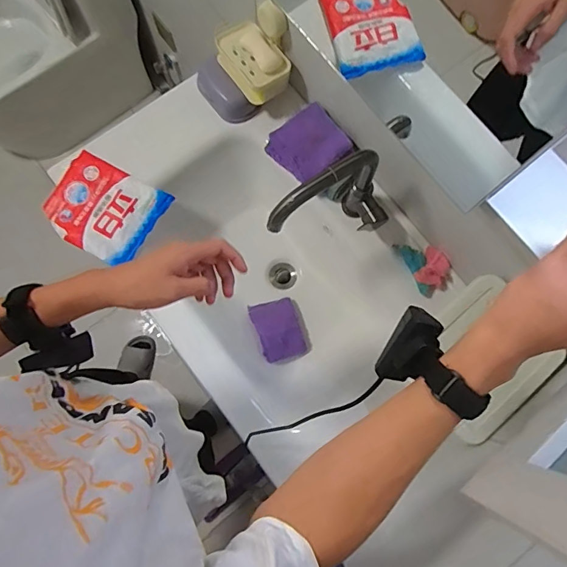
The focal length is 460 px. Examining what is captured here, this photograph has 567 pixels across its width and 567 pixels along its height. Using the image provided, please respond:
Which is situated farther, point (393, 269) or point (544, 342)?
point (393, 269)

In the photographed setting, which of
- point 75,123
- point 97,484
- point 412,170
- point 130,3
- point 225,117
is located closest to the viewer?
point 97,484

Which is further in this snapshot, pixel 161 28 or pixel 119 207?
pixel 161 28

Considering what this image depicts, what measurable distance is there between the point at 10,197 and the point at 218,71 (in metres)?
1.561

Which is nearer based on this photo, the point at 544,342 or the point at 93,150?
the point at 544,342

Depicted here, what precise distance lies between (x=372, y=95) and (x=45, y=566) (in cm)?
91.9

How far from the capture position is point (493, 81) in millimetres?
1045

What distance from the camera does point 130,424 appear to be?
41.6 cm

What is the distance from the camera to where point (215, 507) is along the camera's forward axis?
64.5 cm

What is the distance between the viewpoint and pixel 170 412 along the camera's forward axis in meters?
0.681

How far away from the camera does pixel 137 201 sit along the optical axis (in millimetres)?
822

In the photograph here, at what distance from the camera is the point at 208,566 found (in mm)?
349

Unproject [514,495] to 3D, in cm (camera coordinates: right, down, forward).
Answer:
(17.8, 16.3, 35.1)

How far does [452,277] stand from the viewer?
31.89 inches

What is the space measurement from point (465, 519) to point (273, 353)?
1.529ft

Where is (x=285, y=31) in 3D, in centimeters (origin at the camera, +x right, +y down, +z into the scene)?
(0.4, -43.5, 78.6)

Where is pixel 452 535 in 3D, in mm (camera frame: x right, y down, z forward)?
(183, 273, 492)

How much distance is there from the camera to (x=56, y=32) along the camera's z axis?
1337 mm

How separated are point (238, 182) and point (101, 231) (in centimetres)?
28.6

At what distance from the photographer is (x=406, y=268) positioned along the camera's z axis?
2.639ft

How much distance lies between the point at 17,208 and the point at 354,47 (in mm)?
1753

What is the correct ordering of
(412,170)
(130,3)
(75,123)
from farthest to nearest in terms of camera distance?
(75,123) → (130,3) → (412,170)

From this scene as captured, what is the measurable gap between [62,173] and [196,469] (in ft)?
1.877
